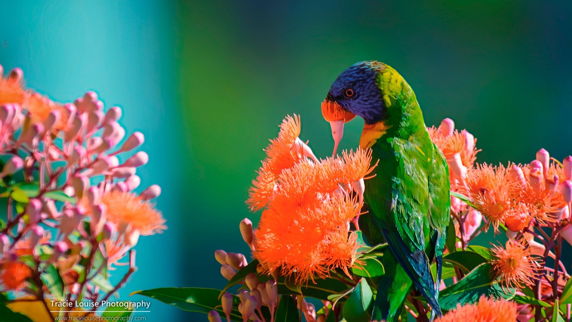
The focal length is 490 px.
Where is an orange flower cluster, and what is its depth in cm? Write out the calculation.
Position in the image: (306, 208)
Opposite edges: (298, 118), (302, 281)
Apparent size = √((302 − 298)² + (281 − 118)²) = 163 px
Physical size ≈ 9.5 cm
Distance from the camera = focal length × physical size / apparent size = 490 × 9.5 / 163 = 28.6 cm
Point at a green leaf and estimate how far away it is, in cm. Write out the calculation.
Position in the image: (193, 299)
Opposite edges: (129, 294), (296, 320)
Apparent size = √((296 − 129)² + (320 − 294)²) = 169 px
Physical size ≈ 11.4 cm
Distance from the camera = focal length × physical size / apparent size = 490 × 11.4 / 169 = 33.1 cm
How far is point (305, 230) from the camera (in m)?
0.275
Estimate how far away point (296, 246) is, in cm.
27.3
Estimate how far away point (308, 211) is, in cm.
28.0
